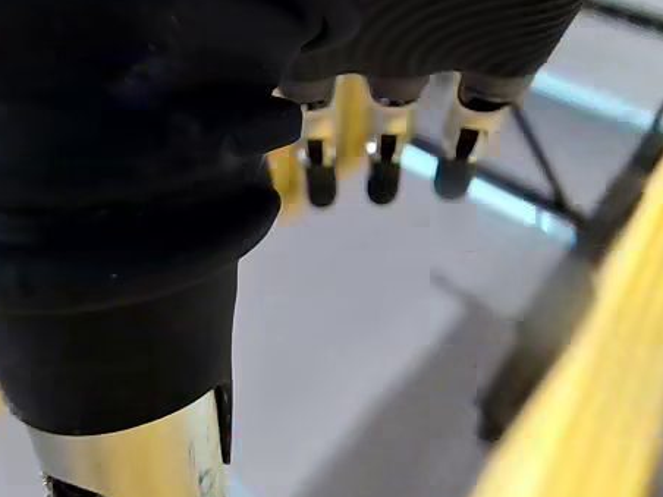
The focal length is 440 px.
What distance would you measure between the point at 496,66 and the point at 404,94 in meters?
0.03

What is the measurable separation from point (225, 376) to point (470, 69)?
83 millimetres

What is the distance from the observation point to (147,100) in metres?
0.06

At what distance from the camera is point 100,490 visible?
0.271ft

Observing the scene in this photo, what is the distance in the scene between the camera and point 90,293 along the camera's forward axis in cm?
6.0

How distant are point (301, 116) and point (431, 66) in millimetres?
36

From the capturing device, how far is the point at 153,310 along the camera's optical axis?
0.07 metres

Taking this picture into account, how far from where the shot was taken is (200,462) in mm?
90

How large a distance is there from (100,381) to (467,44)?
0.300 feet

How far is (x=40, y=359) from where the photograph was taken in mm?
70

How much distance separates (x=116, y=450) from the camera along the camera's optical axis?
0.261 ft

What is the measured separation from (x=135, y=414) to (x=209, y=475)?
25 millimetres

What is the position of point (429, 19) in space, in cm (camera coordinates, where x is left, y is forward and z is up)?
(-1.8, 8.2, 4.2)

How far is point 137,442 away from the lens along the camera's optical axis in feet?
0.26

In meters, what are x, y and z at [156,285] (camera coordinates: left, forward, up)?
(0.025, 0.063, -0.005)

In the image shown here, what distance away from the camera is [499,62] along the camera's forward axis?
95 millimetres

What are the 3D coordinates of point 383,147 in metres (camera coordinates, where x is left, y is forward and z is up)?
(-0.021, 0.177, 0.040)
